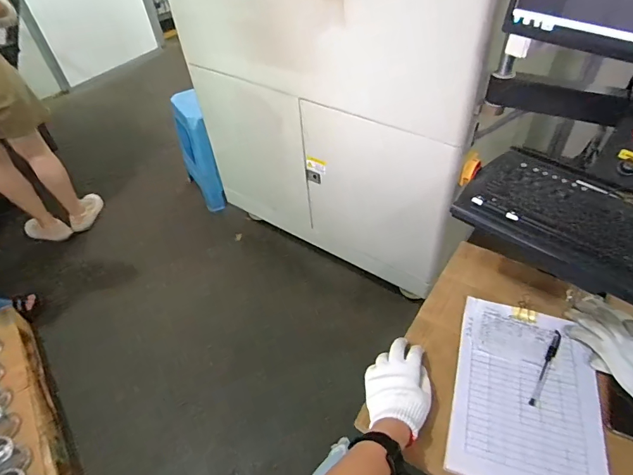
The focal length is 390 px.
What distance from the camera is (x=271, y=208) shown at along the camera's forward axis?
5.119ft

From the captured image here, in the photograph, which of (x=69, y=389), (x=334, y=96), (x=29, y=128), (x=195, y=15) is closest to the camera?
(x=334, y=96)

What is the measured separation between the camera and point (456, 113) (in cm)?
87.3

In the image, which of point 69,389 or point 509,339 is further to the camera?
point 69,389

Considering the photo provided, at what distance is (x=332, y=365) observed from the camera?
1.538m

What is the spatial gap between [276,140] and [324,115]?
23.8 cm

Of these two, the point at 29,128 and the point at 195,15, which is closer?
the point at 195,15

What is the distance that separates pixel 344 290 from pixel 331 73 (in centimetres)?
82.6

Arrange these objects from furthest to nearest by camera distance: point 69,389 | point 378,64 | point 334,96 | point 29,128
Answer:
point 29,128, point 69,389, point 334,96, point 378,64

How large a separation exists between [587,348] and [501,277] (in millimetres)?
184

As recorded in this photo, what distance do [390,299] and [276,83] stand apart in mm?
833

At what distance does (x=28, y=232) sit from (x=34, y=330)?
55.0 cm

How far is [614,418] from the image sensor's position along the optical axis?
0.549 meters

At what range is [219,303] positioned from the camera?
1615 mm

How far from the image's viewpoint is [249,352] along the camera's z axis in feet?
5.220

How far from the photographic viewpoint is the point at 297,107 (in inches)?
44.95

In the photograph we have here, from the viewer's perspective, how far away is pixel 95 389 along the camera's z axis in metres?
1.448

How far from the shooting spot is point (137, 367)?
4.979 feet

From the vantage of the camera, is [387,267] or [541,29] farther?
[387,267]

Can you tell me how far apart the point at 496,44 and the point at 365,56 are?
296mm

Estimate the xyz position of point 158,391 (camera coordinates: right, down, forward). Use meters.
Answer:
(-0.585, 0.574, 1.520)

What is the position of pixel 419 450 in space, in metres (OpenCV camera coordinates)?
(0.151, 0.309, 0.561)

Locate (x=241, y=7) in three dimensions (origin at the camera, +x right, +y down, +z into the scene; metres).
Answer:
(-0.200, -0.623, 1.082)
